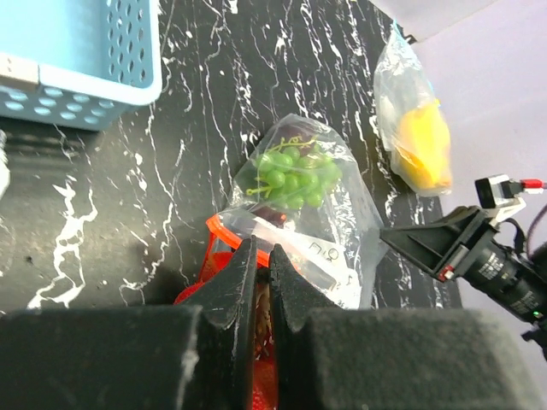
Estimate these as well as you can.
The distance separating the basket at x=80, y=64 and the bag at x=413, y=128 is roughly 50.1 cm.
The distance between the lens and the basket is 25.5 cm.
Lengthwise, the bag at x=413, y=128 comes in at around 27.0 cm.
